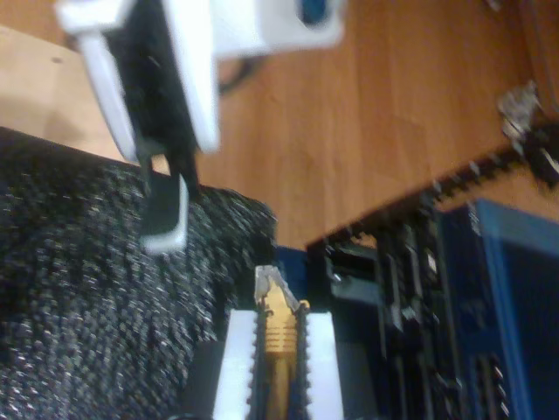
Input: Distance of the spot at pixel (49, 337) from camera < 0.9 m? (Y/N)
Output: Y
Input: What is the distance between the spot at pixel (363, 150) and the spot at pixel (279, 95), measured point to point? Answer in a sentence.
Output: distance from the spot at pixel (363, 150) to the spot at pixel (279, 95) is roughly 0.41 m
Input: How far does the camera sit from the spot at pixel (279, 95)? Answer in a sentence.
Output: The range from the camera to the spot at pixel (279, 95) is 1.89 m.
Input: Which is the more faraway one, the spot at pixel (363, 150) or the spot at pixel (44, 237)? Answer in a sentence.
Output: Of the pair the spot at pixel (363, 150) and the spot at pixel (44, 237), the one farther out is the spot at pixel (363, 150).
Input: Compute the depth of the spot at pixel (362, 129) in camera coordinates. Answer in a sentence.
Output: From where the picture was taken, the spot at pixel (362, 129) is about 2.10 m away.
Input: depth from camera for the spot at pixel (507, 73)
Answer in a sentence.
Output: Looking through the camera, the spot at pixel (507, 73) is about 2.96 m away.
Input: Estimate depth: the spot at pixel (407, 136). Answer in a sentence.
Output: Along the camera's viewing axis, the spot at pixel (407, 136) is 2.25 m out.
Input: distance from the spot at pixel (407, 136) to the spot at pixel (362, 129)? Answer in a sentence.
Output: The spot at pixel (362, 129) lies at a distance from the spot at pixel (407, 136) of about 0.26 m.
